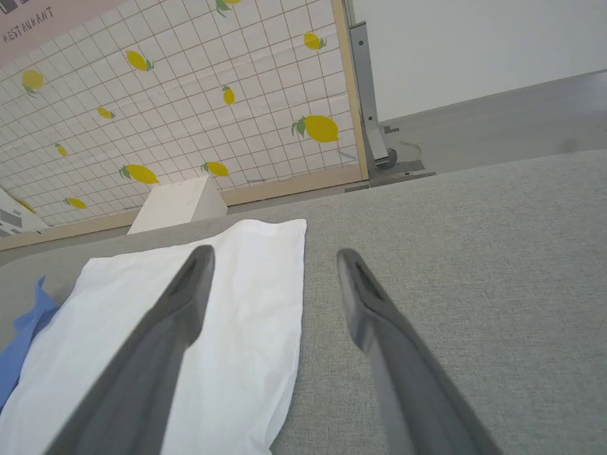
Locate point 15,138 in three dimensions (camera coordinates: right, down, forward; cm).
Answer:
(-91.3, -28.7, 86.9)

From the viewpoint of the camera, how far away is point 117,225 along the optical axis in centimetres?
116.4

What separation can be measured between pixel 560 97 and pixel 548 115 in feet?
0.265

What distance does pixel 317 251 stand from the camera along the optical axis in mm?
339

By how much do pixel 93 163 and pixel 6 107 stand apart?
0.276 m

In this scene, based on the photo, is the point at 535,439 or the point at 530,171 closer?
the point at 535,439

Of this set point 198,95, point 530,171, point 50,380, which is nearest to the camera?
point 50,380

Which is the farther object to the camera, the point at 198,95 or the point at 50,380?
the point at 198,95

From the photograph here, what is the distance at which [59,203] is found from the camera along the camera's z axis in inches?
42.58

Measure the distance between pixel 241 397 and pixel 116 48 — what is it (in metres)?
0.829

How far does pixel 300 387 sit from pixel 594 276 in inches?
9.27

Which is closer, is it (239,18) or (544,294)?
(544,294)

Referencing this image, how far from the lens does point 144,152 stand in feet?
2.973

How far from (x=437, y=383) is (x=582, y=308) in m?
0.242

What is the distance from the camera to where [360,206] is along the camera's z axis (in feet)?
1.248

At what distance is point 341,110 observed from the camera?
803 millimetres

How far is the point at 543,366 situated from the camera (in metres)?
0.216

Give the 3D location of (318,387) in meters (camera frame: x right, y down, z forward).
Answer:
(0.012, 0.121, 0.238)

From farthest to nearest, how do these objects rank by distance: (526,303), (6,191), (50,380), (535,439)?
(6,191), (50,380), (526,303), (535,439)

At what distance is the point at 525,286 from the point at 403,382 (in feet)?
0.793

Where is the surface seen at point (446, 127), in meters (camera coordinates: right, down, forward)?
(0.445, -0.311, 1.026)

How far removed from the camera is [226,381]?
0.254 meters

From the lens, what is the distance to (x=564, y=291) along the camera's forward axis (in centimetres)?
24.8
